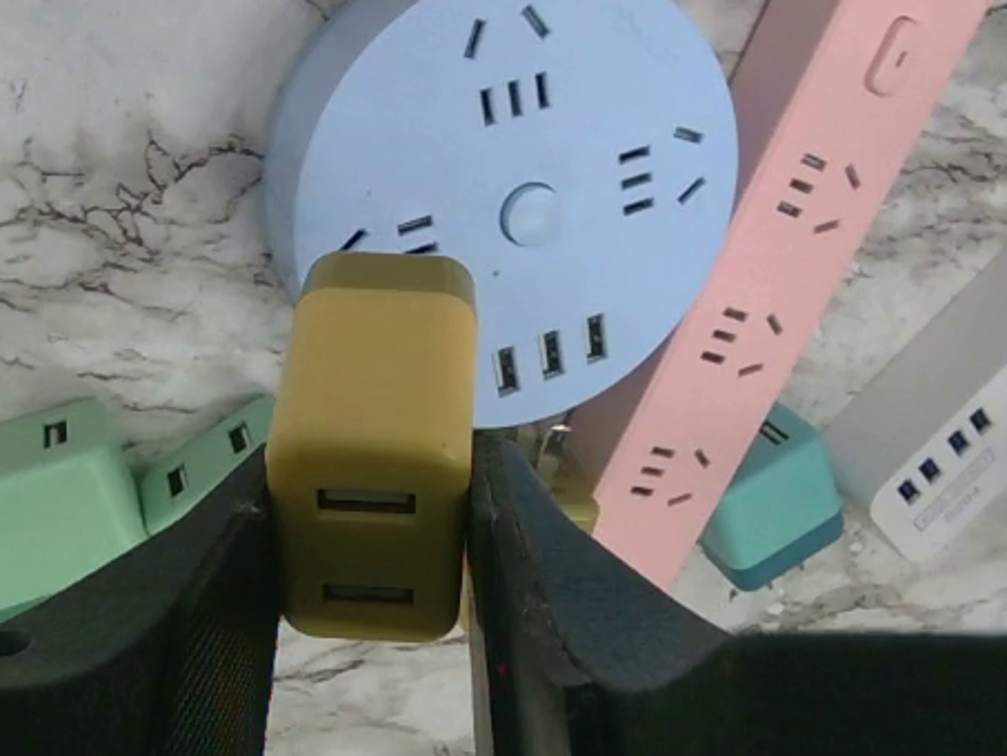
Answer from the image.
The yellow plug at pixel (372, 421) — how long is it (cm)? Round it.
The longest visible dimension of the yellow plug at pixel (372, 421) is 5 cm.
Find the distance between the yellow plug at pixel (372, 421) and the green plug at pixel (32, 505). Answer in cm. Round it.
Measured in 3D, the distance from the yellow plug at pixel (372, 421) to the green plug at pixel (32, 505) is 12 cm.
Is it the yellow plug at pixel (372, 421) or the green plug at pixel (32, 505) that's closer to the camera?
The yellow plug at pixel (372, 421) and the green plug at pixel (32, 505) differ in depth, and the closer of them is the yellow plug.
